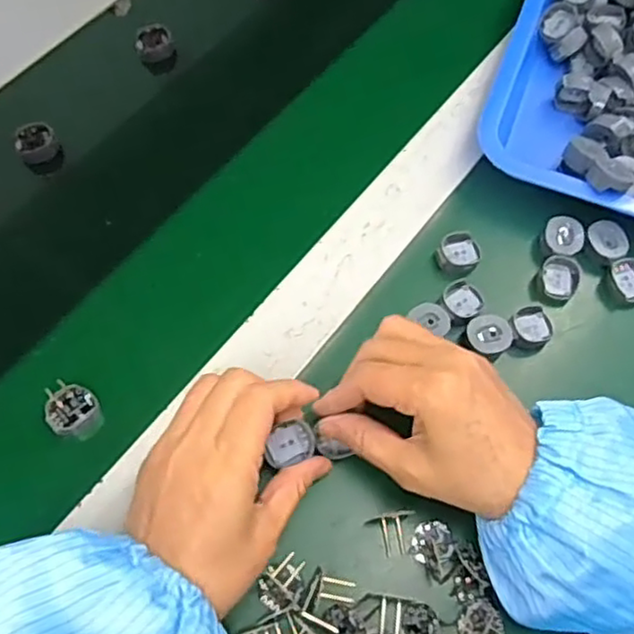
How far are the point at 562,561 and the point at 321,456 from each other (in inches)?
5.22

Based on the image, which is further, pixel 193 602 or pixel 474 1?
pixel 474 1

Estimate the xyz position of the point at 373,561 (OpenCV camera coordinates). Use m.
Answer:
(0.031, 0.135, 0.367)

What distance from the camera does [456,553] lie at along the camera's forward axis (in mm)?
364

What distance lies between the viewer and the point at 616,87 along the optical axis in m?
0.48

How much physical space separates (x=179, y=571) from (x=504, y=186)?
32.0cm

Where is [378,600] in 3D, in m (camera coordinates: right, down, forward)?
(0.032, 0.149, 0.352)

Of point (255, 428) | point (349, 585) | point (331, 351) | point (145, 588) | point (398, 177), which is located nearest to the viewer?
point (145, 588)

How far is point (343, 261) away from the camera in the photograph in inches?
17.43

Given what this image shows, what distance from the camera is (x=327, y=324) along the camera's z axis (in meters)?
0.42

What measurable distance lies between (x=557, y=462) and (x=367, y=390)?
0.10 metres

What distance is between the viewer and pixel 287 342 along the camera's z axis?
0.41m

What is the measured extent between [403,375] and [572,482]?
9.3 centimetres

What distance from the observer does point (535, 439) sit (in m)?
0.33

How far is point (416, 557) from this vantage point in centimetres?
36.8

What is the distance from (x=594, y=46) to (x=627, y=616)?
395 mm

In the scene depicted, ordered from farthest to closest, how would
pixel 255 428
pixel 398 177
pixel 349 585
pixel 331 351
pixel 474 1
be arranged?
pixel 474 1 > pixel 398 177 > pixel 331 351 > pixel 349 585 > pixel 255 428

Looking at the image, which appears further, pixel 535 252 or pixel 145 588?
pixel 535 252

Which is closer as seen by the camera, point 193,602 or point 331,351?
point 193,602

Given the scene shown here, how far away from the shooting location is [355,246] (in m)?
0.45

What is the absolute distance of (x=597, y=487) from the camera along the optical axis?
31.0cm

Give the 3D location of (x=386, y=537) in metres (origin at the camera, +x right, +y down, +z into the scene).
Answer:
(0.039, 0.123, 0.371)

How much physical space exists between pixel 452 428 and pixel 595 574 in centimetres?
8.8
